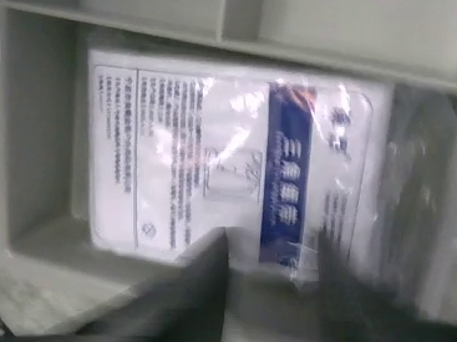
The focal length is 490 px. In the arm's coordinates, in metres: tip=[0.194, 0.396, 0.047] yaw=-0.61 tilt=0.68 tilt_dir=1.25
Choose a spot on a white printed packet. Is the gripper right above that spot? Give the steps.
White printed packet: at (264, 153)
Going straight down, the gripper lands at: (272, 239)
Error right in the picture ≈ -0.002 m
Error up in the picture ≈ 0.027 m
Picture right, in the arm's axes = (cos(yaw), sin(yaw)) = (cos(-0.61), sin(-0.61)) = (0.820, -0.573)
Picture up, in the arm's axes = (-sin(yaw), cos(yaw)) = (0.573, 0.820)
Move = error right · picture right + error up · picture up = -0.002 · (0.820, -0.573) + 0.027 · (0.573, 0.820) = (0.014, 0.023) m
Goal = tip + move = (0.194, 0.396) + (0.014, 0.023) = (0.208, 0.419) m
Distance to move = √(0.014² + 0.023²) = 0.027 m
Lined up (within 0.02 m)? 0.027 ≥ 0.02, so no
